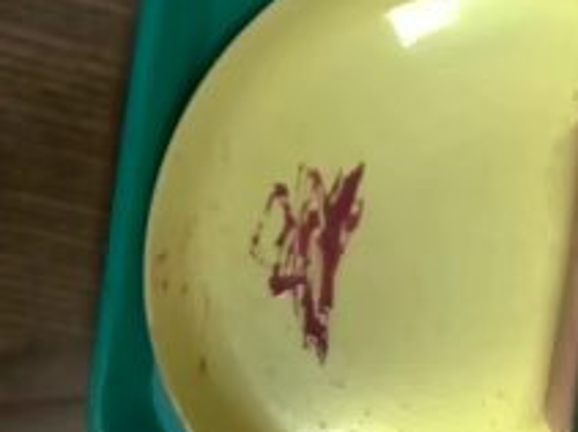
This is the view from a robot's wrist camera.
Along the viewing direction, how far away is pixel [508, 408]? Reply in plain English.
From the lens, pixel [508, 408] is about 25.9 cm away.
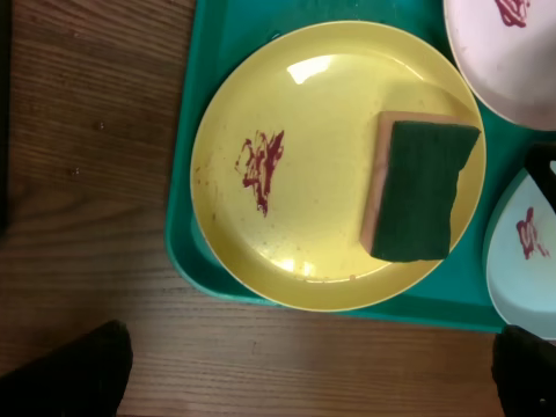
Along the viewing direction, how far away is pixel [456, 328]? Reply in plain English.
From the lens, pixel [456, 328] is about 30.8 cm away.
